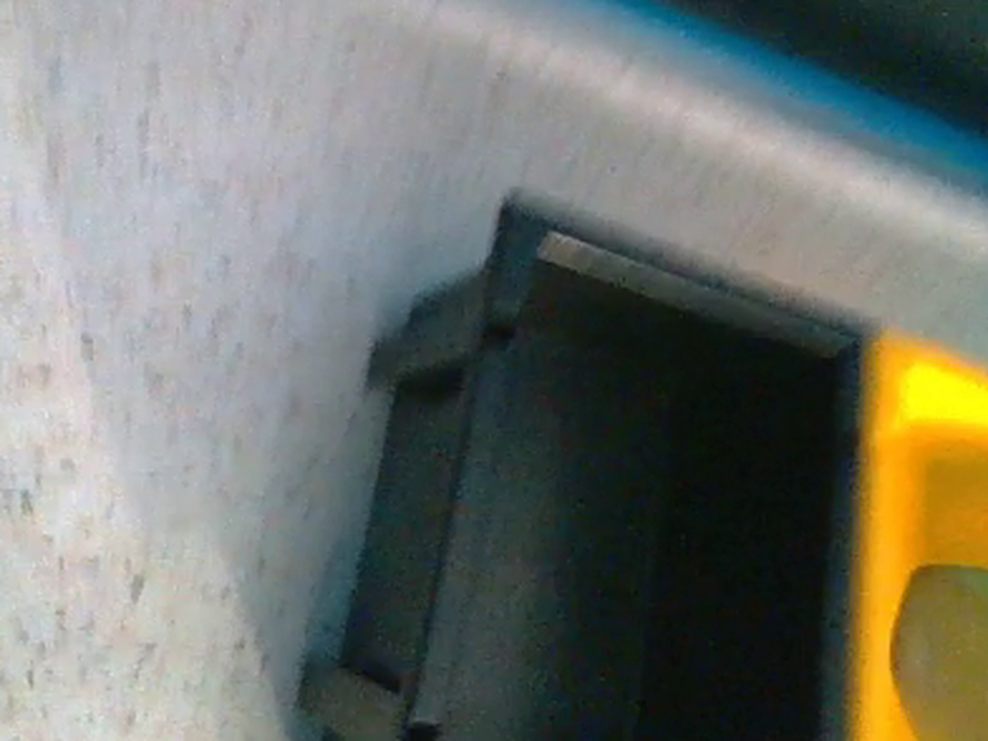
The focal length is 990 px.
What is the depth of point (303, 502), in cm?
28.1
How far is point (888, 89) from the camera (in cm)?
41.7
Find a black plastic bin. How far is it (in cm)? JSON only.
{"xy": [593, 666], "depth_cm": 30.2}
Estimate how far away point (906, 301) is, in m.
0.396
